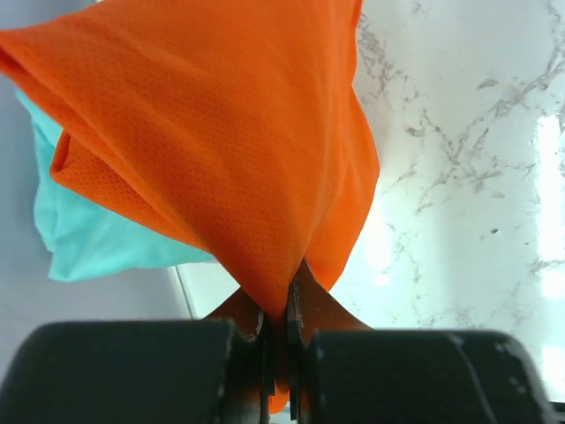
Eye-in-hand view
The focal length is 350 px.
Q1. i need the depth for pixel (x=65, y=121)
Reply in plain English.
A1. About 7.4 centimetres from the camera.

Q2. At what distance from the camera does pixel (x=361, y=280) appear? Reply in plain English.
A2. Around 35.8 centimetres.

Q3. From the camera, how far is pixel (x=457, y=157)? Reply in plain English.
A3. Maybe 29.4 centimetres.

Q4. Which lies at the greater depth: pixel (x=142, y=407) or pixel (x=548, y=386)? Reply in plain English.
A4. Pixel (x=548, y=386) sits farther back.

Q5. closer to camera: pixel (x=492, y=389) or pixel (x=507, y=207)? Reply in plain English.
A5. Going with pixel (x=492, y=389).

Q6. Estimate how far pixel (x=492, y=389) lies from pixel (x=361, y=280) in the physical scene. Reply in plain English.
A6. roughly 33.8 centimetres

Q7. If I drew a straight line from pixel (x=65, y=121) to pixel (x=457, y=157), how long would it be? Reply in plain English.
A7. Estimated: 29.5 centimetres.

